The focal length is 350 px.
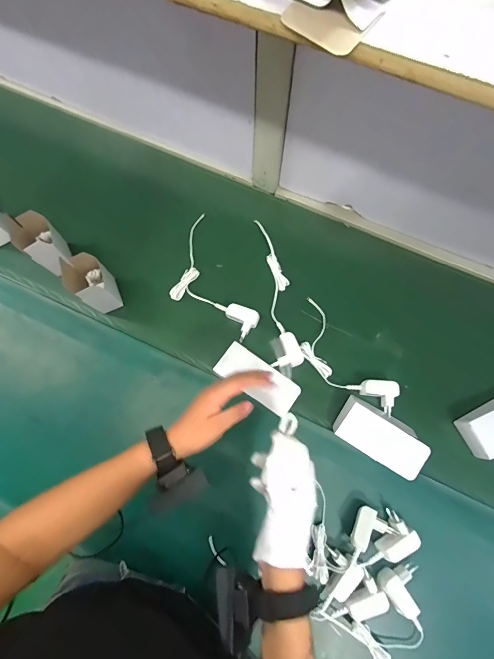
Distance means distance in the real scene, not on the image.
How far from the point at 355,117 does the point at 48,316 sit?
651mm

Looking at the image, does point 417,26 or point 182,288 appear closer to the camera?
point 417,26

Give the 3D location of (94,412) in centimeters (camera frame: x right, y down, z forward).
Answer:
(-27.6, 14.9, 63.0)

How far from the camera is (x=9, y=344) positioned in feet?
2.18

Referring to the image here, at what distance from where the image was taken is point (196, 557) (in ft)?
1.79

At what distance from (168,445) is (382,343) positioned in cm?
44.2

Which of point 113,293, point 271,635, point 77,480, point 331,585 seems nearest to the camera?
point 271,635

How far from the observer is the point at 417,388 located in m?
0.64

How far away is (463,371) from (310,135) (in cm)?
50.9

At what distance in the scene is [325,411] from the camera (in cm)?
61.3

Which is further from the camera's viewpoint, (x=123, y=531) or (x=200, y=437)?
(x=123, y=531)

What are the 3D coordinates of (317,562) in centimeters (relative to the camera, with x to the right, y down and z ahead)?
(10.8, 35.5, 53.1)

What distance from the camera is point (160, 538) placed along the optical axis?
556 mm

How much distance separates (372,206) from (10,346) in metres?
0.74

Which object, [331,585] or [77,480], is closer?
[77,480]

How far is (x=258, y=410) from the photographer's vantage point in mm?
603

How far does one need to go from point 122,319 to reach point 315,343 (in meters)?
0.37

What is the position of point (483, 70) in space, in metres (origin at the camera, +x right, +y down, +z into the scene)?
(0.170, -0.186, 0.250)

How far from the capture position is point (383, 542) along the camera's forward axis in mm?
542

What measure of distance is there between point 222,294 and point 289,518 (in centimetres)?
42.0

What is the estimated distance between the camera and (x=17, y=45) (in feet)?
4.80

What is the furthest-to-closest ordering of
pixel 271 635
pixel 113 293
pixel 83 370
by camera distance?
pixel 113 293 > pixel 83 370 > pixel 271 635

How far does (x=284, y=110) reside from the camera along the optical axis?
1.873 ft
